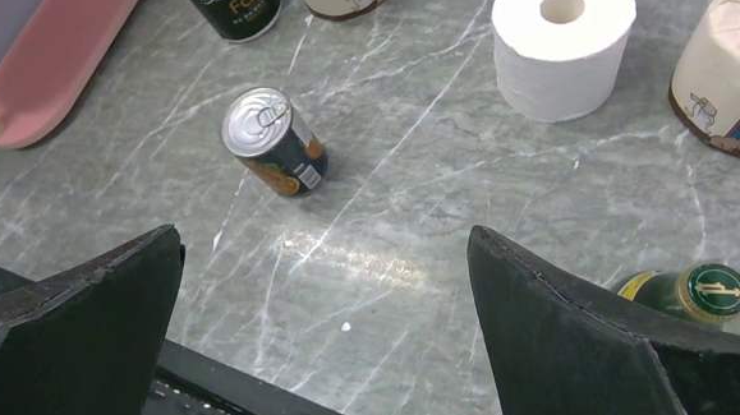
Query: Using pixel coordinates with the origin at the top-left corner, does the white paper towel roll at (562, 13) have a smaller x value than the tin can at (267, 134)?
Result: No.
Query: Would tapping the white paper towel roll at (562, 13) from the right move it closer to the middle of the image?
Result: Yes.
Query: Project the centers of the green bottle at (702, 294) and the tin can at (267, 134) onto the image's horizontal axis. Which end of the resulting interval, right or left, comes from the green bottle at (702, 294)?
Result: Right.
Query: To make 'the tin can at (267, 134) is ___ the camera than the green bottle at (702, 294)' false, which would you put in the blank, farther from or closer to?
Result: Closer to.
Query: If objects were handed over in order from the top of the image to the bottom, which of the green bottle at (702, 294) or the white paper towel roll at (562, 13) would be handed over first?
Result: The white paper towel roll.
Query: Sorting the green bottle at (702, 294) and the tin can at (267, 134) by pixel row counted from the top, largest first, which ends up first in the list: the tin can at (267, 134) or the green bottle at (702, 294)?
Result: The green bottle.
